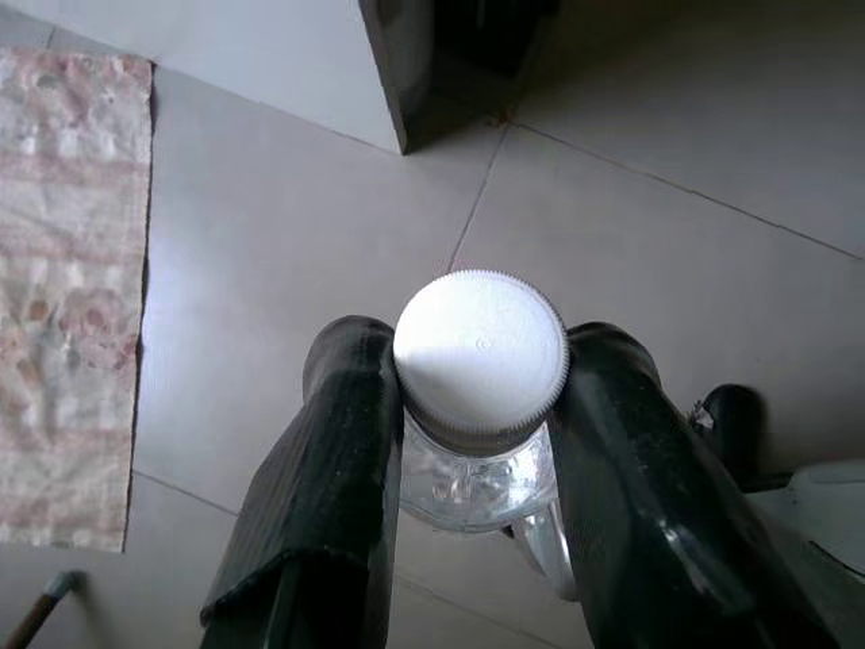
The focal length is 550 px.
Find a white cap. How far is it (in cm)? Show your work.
Pixel: (479, 341)
Edge pixels: (402, 384), (565, 338)
Size in the image = sqrt((565 - 402)^2 + (384 - 338)^2) = 169 px
Actual size: about 2.5 cm
Depth = focal length * actual size / size in the image = 550 * 2.5 / 169 = 8.1 cm
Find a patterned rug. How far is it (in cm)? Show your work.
Pixel: (73, 108)
Edge pixels: (75, 54), (75, 546)
Size in the image = 546 - 54 = 492 px
Actual size: about 62.6 cm
Depth = focal length * actual size / size in the image = 550 * 62.6 / 492 = 70.0 cm
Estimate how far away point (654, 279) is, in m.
0.65
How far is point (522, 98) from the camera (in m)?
0.66
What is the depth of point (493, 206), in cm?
65.8
